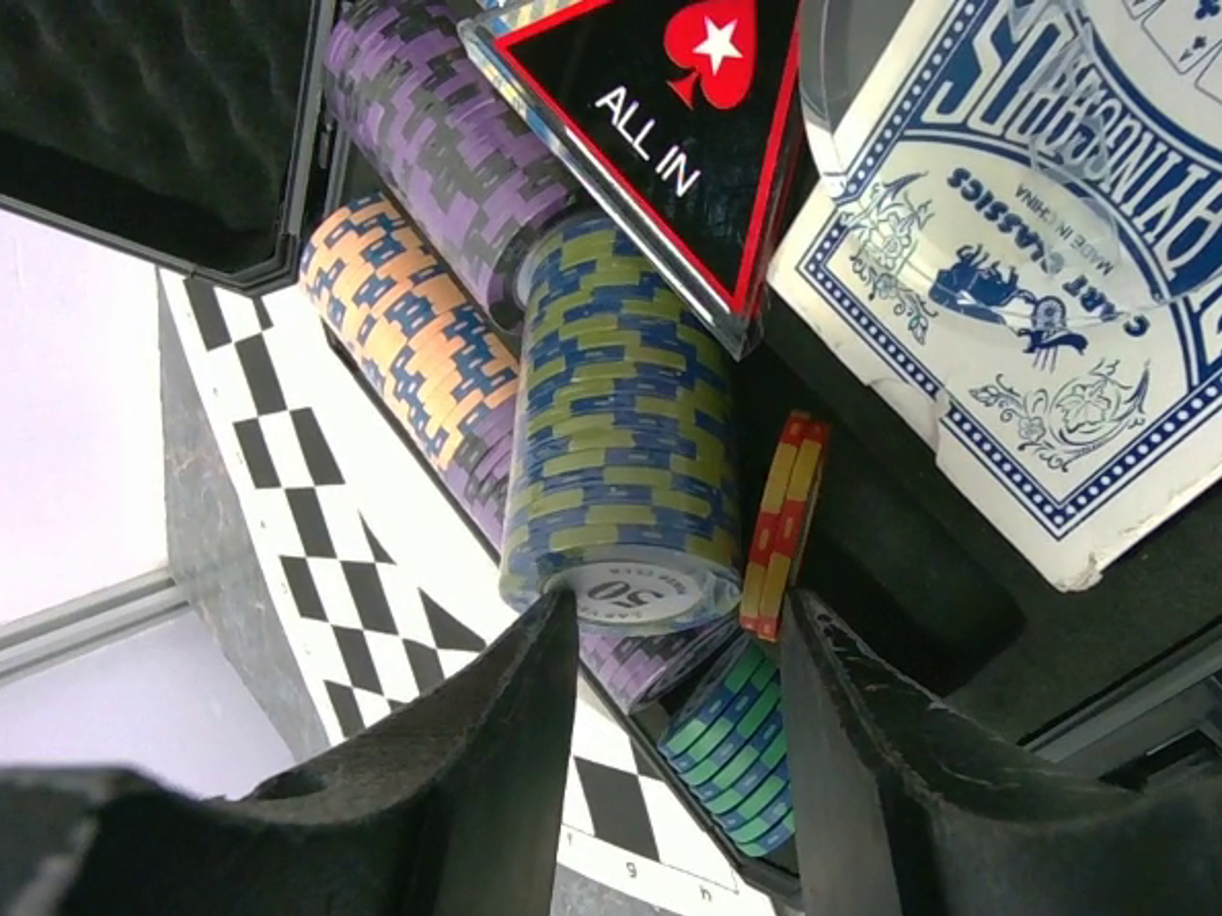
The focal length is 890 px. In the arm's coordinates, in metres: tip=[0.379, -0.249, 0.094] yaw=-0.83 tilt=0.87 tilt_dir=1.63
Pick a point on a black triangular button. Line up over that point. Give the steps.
Black triangular button: at (678, 116)
Going straight down, the gripper lands at: (682, 604)
Offset right in the picture ≈ -0.008 m
Offset up in the picture ≈ 0.076 m
Picture right, in the arm's axes = (cos(yaw), sin(yaw)) = (cos(-0.83), sin(-0.83)) = (0.675, -0.738)
Picture up, in the arm's axes = (-sin(yaw), cos(yaw)) = (0.738, 0.675)
Move = offset right · picture right + offset up · picture up = -0.008 · (0.675, -0.738) + 0.076 · (0.738, 0.675) = (0.051, 0.057) m
New position = tip + move = (0.379, -0.249) + (0.051, 0.057) = (0.430, -0.192) m
Length of the move = √(0.051² + 0.057²) = 0.076 m
Lined up before moving (within 0.02 m)? 0.076 ≥ 0.02, so no
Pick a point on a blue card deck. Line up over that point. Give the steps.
Blue card deck: at (1122, 309)
Going straight down, the gripper lands at: (682, 604)
Offset right in the picture ≈ 0.058 m
Offset up in the picture ≈ 0.054 m
Picture right, in the arm's axes = (cos(yaw), sin(yaw)) = (cos(-0.83), sin(-0.83)) = (0.675, -0.738)
Picture up, in the arm's axes = (-sin(yaw), cos(yaw)) = (0.738, 0.675)
Move = offset right · picture right + offset up · picture up = 0.058 · (0.675, -0.738) + 0.054 · (0.738, 0.675) = (0.079, -0.006) m
New position = tip + move = (0.379, -0.249) + (0.079, -0.006) = (0.458, -0.255) m
Length of the move = √(0.079² + (-0.006)²) = 0.079 m
Lined up before moving (within 0.02 m)? 0.079 ≥ 0.02, so no
